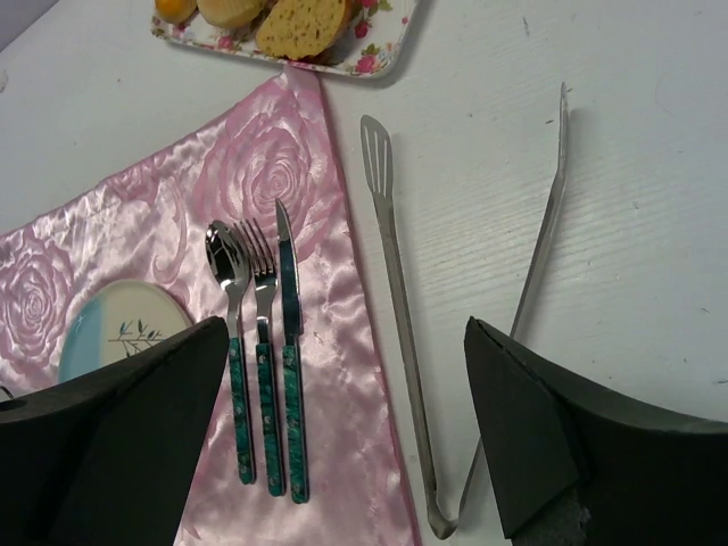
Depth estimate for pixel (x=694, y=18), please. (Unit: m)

0.248m

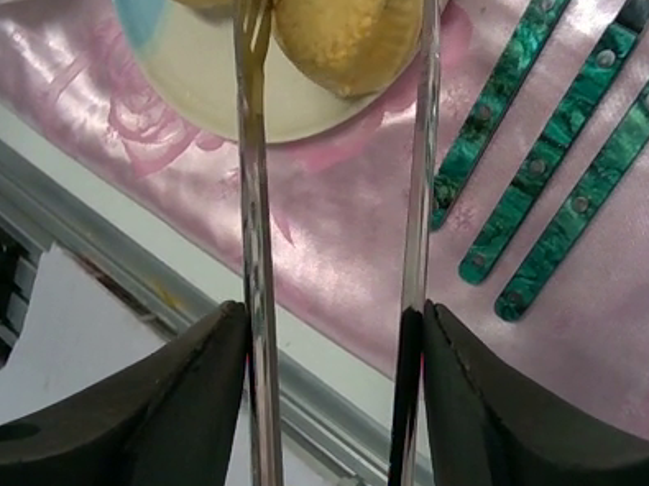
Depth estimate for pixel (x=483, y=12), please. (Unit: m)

0.255m

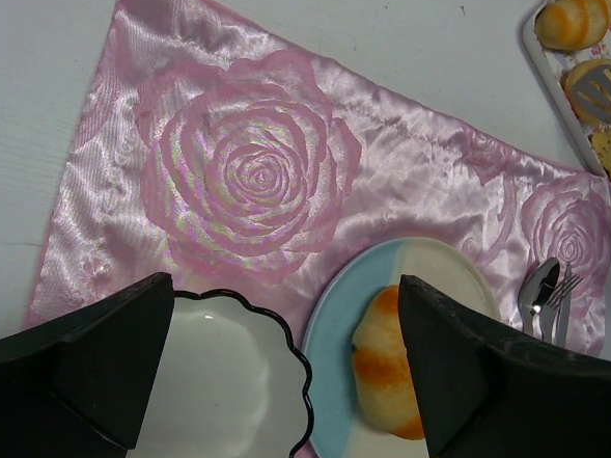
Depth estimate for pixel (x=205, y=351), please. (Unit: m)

0.258m

